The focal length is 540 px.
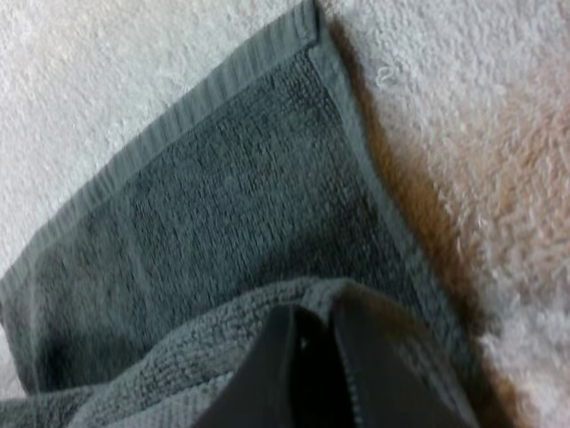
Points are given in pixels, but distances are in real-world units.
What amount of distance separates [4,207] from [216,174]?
182 mm

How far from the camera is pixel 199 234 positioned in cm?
16.1

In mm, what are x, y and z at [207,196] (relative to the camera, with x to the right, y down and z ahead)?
(-24, -7, 157)

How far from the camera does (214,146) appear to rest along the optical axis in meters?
0.154

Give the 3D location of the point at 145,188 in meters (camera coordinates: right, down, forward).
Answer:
(-0.046, -0.011, 0.173)

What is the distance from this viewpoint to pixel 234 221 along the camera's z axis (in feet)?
0.496

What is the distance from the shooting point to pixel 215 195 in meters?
0.155

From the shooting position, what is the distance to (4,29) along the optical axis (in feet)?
0.828

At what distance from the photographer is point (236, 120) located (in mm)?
149

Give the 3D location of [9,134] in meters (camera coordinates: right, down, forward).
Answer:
(-0.138, -0.043, 0.268)

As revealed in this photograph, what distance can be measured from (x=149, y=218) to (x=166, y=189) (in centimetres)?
1.3

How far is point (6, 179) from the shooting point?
278mm

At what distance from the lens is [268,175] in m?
0.143

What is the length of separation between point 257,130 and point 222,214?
26mm

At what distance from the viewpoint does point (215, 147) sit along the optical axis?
0.154 meters
